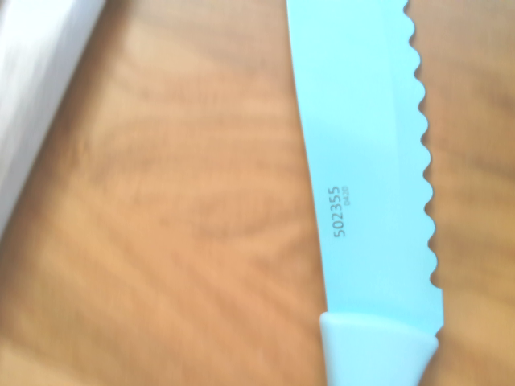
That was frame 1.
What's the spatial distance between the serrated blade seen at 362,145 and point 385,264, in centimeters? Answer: approx. 3.5 centimeters
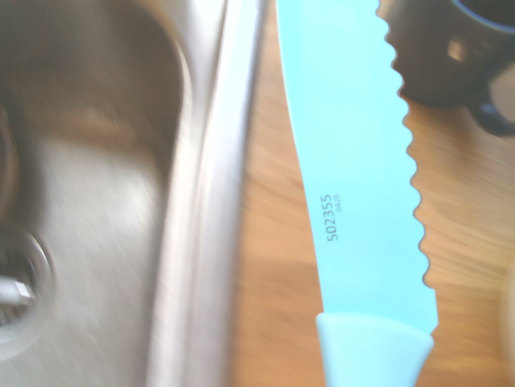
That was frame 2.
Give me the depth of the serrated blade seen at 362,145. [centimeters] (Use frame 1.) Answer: approx. 14.4 centimeters
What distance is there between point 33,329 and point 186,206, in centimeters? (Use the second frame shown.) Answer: approx. 10.8 centimeters
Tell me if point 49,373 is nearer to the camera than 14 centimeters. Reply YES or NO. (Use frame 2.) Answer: NO
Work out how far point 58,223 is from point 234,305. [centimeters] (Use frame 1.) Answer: approx. 5.8 centimeters
